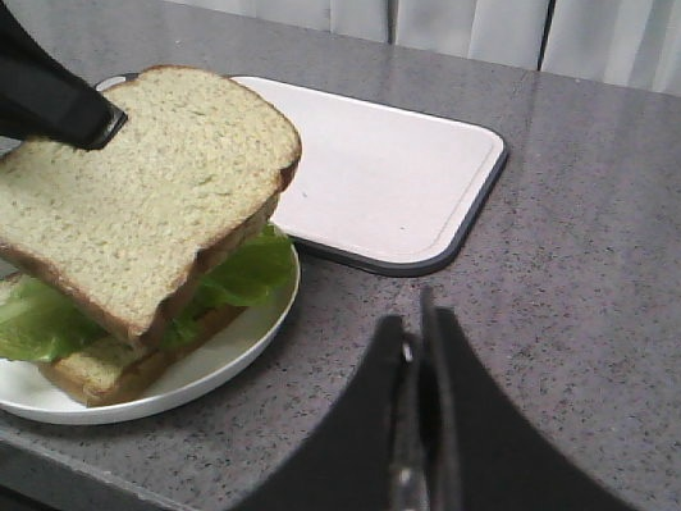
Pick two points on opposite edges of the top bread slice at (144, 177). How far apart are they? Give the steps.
Real span ≈ 13.3 cm
Endpoints: (49, 283), (232, 81)
Span in pixels = √((232 - 49)² + (283 - 81)²) = 273 px
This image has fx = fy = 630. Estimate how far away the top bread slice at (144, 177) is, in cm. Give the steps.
Depth = focal length · real span / span in pixels = 630 · 13.3 / 273 = 30.7 cm
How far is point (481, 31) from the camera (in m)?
0.789
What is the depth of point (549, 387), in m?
0.340
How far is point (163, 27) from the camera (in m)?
0.794
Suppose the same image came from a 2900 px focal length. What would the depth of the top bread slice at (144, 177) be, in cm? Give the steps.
Depth = focal length · real span / span in pixels = 2900 · 13.3 / 273 = 141.3 cm
